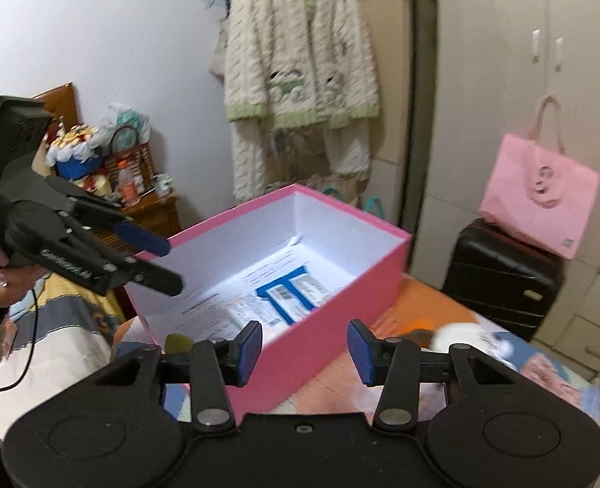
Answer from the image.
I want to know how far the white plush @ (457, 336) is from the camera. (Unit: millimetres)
Estimated at 278 millimetres.
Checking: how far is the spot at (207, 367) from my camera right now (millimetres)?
It's roughly 78 millimetres from the lens.
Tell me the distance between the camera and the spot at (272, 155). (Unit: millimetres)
Its depth is about 1530 millimetres.
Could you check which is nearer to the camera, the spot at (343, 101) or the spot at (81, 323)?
Closer: the spot at (81, 323)
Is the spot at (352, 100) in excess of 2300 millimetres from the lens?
No.
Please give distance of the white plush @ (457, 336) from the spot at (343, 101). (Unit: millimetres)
Roughly 968 millimetres.
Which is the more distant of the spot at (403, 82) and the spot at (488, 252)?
The spot at (403, 82) sits farther back.
